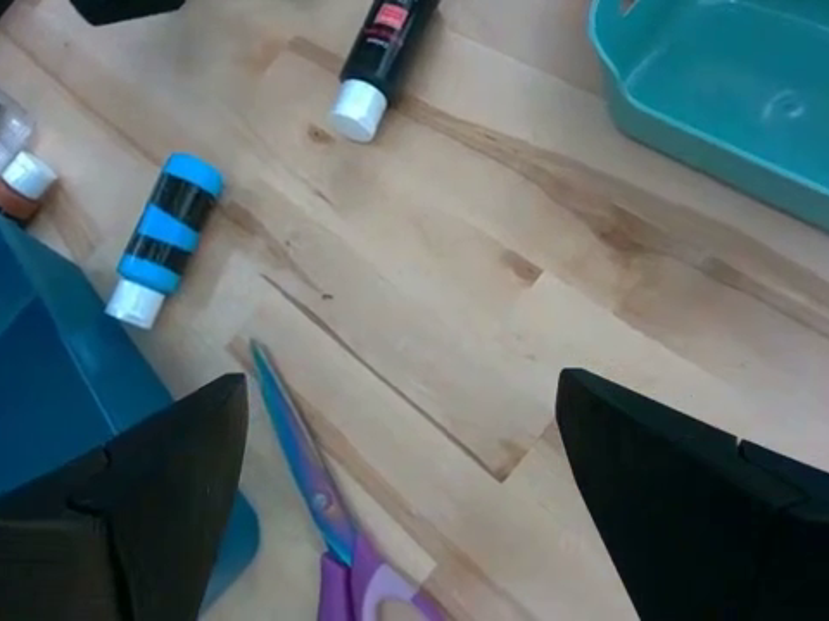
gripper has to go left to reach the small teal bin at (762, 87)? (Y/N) N
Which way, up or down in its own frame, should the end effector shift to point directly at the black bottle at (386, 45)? up
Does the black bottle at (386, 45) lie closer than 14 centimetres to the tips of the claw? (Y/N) N
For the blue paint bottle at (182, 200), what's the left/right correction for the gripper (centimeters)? 11.2 centimetres to the left
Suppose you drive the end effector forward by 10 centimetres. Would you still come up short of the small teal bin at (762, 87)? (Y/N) Y
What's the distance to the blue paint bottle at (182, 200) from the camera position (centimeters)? 31.6 centimetres
